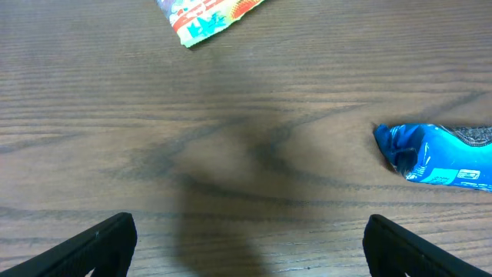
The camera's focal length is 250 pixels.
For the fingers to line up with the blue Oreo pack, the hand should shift 129 mm right.
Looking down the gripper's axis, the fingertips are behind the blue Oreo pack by 73 mm.
